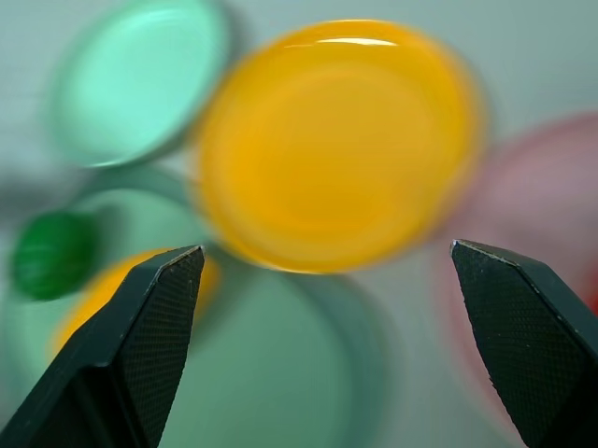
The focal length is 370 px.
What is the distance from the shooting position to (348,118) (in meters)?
0.271

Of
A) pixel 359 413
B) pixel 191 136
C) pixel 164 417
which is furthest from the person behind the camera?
pixel 191 136

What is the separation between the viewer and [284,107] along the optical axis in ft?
0.948

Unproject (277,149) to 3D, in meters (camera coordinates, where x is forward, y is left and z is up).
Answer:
(0.279, 0.013, 0.055)

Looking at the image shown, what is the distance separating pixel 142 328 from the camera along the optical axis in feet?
0.211

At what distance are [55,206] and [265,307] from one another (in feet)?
0.739

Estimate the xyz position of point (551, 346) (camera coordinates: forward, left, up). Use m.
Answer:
(0.064, -0.045, -0.022)

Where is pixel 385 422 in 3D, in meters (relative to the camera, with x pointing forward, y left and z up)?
(0.201, -0.049, -0.110)

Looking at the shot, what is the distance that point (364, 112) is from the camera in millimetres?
268

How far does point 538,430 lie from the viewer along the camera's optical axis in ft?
0.220

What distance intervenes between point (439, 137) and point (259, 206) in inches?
5.09

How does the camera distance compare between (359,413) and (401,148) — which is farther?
(401,148)

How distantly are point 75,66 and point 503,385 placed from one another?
0.447 metres

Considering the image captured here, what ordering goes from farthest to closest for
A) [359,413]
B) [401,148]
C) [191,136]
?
[191,136] → [401,148] → [359,413]

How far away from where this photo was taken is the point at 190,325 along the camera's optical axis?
0.090 metres

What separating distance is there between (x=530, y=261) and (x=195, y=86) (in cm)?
30.8

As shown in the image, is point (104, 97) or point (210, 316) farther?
point (104, 97)

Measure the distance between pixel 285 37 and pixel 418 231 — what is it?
19.2cm

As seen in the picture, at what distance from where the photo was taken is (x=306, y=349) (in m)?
0.225

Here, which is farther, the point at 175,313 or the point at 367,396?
the point at 367,396

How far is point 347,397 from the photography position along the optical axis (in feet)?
0.689

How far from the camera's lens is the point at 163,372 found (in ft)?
0.238

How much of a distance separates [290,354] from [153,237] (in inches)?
5.40
